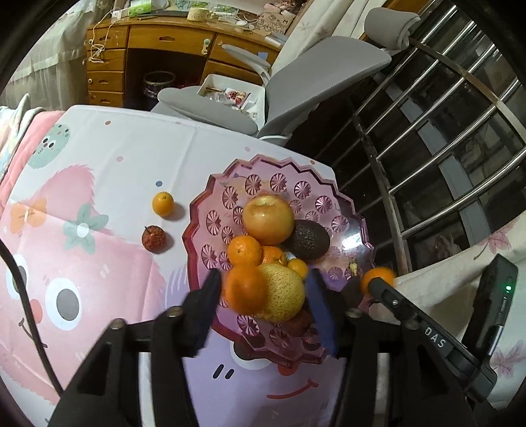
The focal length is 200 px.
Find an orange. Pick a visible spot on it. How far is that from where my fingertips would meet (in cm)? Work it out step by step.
Where the fingertips would meet: at (261, 275), depth ≈ 13.1 cm
Orange: at (246, 293), depth ≈ 16.5 cm
Forward = object depth - fingertip depth = 16.5 - 13.1 = 3.4 cm
Right of the fingertips ≈ -1.4 cm
Down from the fingertips ≈ 2.5 cm
Distance = √(forward² + right² + down²) = √(3.4² + (-1.4)² + 2.5²) = 4.4 cm
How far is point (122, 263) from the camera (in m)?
0.21
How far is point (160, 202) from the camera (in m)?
0.23
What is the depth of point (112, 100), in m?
0.85
